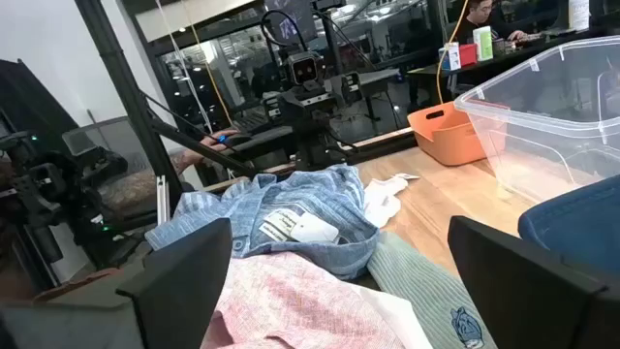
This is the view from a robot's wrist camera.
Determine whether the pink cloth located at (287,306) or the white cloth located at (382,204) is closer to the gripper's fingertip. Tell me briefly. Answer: The nearer one: the pink cloth.
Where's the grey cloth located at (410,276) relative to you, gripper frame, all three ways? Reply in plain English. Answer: 9.4 cm to the right, 17.6 cm down and 19.4 cm forward from the fingertips.
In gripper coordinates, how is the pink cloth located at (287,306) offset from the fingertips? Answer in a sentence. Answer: Measured from the fingertips in the tool frame, the pink cloth located at (287,306) lies 3.4 cm to the left, 13.0 cm down and 10.0 cm forward.
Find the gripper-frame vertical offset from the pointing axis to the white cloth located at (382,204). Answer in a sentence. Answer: The TCP, moving up or down in the gripper's frame to center on the white cloth located at (382,204), needs to go 17.2 cm down.
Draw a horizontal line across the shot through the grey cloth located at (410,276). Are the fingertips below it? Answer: No.
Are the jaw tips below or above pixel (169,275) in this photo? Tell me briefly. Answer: The jaw tips appear above pixel (169,275) in the photo.
